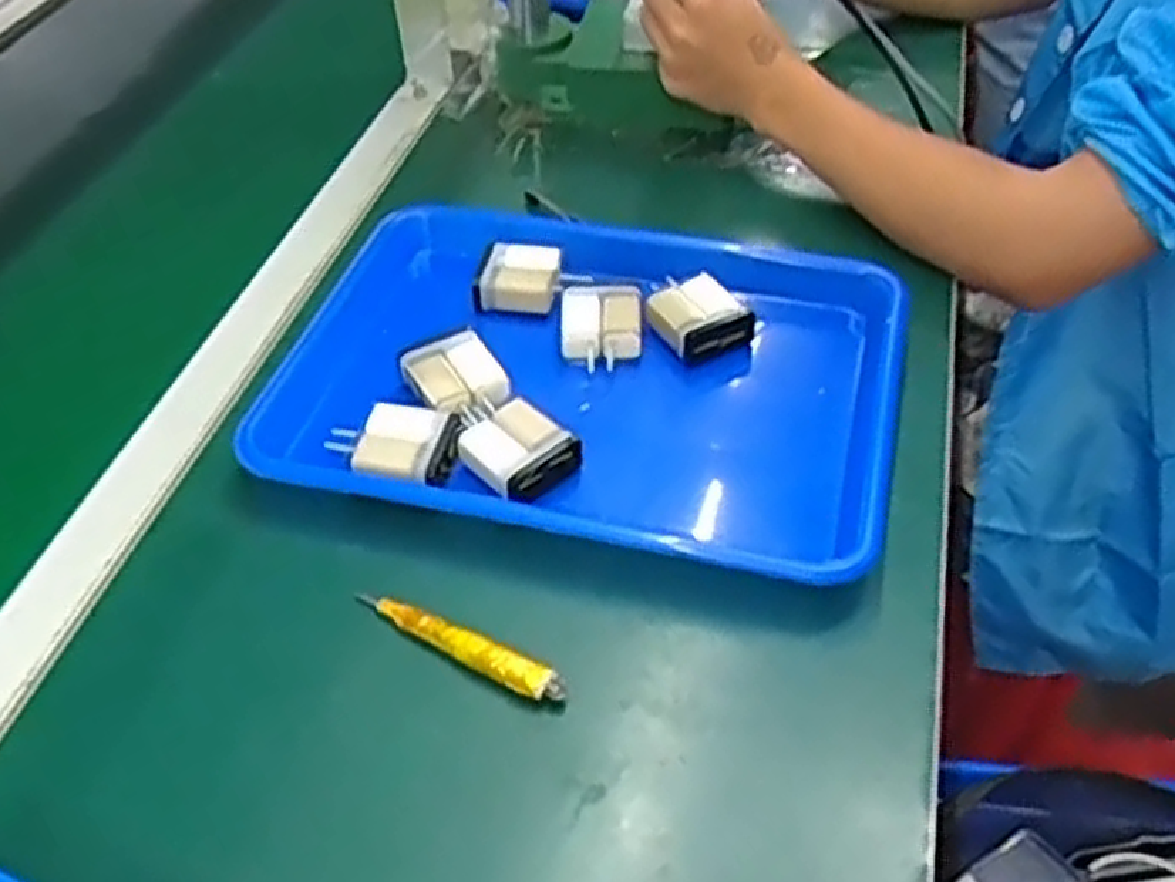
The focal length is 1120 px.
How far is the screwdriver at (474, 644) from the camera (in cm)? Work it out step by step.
Edge pixels: (360, 595), (565, 697)
Real span parallel to the image plane: about 10.6 cm
Apparent span = sqrt((565 - 360)^2 + (697 - 595)^2) = 229 px
Distance = focal length * real span / apparent span = 1120 * 10.6 / 229 = 51.8 cm
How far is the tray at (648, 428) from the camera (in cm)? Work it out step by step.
Edge pixels: (250, 406), (887, 529)
Real span parallel to the image plane: about 36.7 cm
Apparent span = sqrt((887 - 250)^2 + (529 - 406)^2) = 649 px
Distance = focal length * real span / apparent span = 1120 * 36.7 / 649 = 63.3 cm
